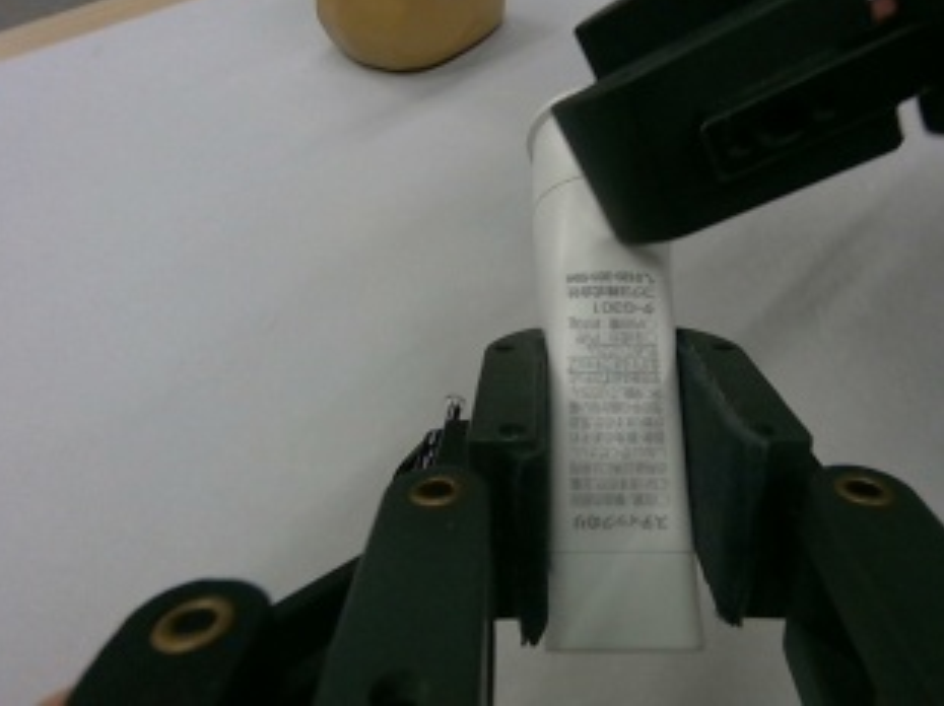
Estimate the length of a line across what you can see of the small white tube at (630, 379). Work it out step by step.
Physical span ≈ 1.6 cm
Opposite edges: (553, 382), (675, 378)
Span in pixels = √((675 - 553)² + (382 - 378)²) = 122 px
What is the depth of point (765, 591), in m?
0.08
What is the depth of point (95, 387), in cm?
17.9
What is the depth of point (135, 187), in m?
0.24
